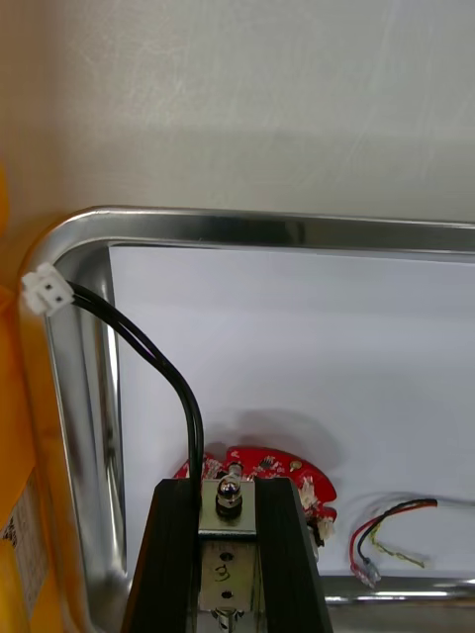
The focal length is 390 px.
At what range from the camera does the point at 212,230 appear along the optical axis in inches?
5.26

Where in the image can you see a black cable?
(159, 361)

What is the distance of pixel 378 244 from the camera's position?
137 mm

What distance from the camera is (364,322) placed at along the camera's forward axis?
0.180 meters

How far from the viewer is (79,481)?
0.184m

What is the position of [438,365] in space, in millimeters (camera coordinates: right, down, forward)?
(103, 29, 190)

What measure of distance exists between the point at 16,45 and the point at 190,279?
107 mm

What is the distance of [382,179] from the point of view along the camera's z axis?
15.9 cm

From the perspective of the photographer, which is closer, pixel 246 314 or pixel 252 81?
pixel 252 81

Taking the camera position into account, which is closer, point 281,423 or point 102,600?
point 281,423

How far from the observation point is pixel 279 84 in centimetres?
14.6

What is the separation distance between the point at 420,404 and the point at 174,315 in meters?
0.133

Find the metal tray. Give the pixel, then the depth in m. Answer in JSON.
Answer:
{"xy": [248, 226], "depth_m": 0.133}

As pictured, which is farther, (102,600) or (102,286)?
(102,600)

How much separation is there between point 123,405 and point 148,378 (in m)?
0.021

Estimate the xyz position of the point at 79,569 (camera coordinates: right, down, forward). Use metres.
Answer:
(-0.078, 0.138, 0.202)

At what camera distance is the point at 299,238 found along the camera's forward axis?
135 millimetres

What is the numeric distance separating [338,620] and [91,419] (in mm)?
199

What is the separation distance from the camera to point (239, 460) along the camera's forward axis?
191 millimetres
